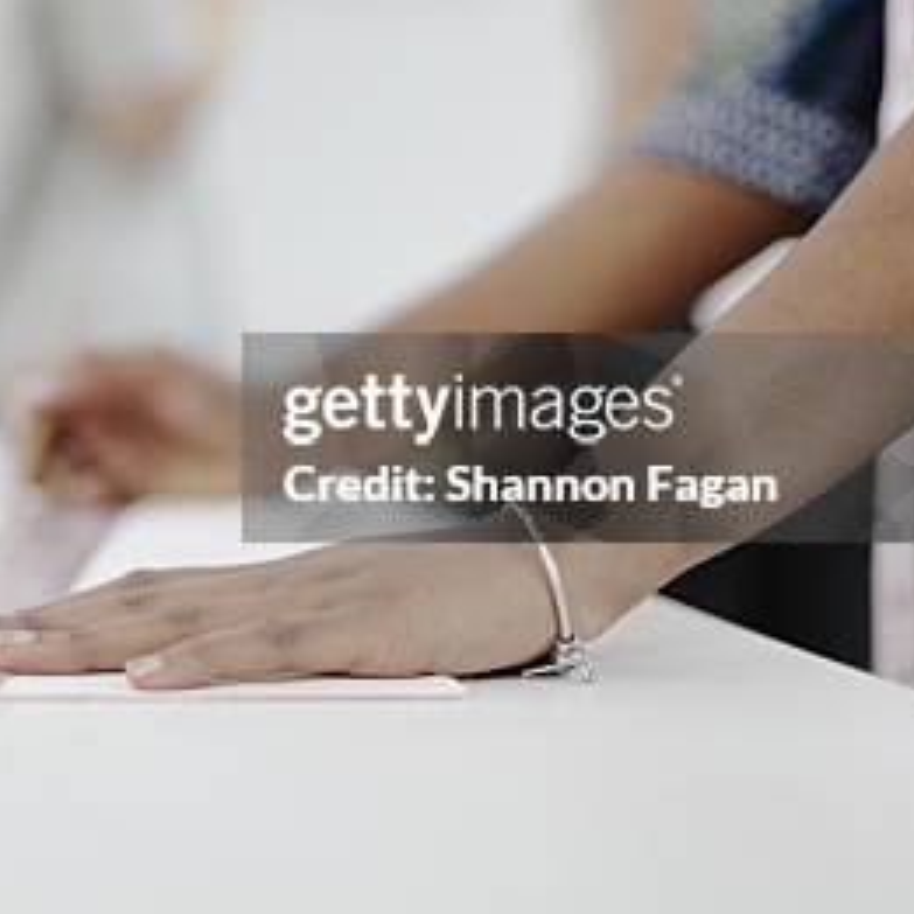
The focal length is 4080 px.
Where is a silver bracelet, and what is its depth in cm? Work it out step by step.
Position in the image: (565, 628)
Edges: (530, 513), (576, 681)
Apparent size = √((576 − 530)² + (681 − 513)²) = 174 px
Physical size ≈ 5.2 cm
Depth = focal length × physical size / apparent size = 4080 × 5.2 / 174 = 121.9 cm
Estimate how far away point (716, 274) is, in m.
1.576
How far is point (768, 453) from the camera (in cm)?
121.5
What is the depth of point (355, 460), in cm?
133.5
